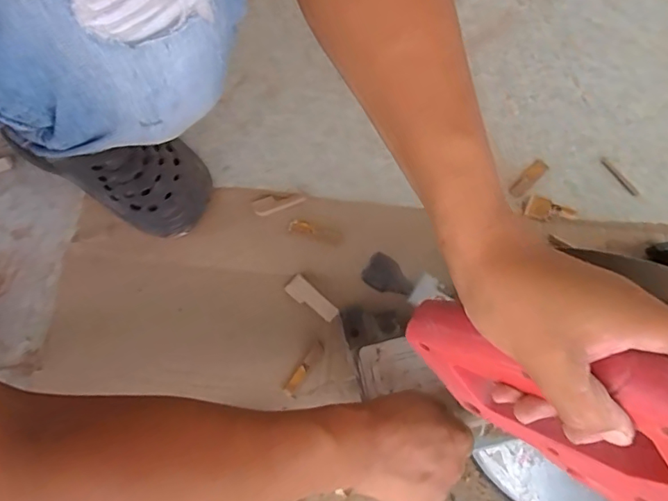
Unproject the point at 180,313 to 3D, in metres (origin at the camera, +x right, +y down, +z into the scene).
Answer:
(-0.185, 0.076, 0.600)

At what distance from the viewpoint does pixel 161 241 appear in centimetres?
63.1

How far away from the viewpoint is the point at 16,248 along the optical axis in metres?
0.611

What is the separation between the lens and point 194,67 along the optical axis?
267mm

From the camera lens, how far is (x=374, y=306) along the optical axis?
0.600 metres

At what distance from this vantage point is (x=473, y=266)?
0.875 ft

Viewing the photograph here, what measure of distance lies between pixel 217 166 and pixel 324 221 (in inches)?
6.38

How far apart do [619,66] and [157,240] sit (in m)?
0.721

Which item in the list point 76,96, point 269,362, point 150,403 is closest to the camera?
point 76,96

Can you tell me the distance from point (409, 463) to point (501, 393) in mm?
127

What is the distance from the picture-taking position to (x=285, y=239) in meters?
0.638

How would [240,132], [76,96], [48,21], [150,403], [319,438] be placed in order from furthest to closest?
[240,132]
[319,438]
[150,403]
[76,96]
[48,21]

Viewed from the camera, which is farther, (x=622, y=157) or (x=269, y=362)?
(x=622, y=157)

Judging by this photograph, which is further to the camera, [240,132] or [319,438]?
[240,132]

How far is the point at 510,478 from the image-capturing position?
496 millimetres

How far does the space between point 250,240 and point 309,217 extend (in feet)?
0.267

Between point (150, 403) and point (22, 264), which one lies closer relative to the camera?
point (150, 403)

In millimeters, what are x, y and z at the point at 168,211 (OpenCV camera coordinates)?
(-195, -45, 585)

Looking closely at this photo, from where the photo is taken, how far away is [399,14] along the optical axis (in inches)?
10.95

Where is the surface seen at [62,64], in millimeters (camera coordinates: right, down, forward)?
(-130, -89, 238)

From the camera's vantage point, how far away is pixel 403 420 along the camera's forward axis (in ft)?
1.315

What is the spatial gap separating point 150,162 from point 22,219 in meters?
0.185

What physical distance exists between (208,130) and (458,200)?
0.482 m
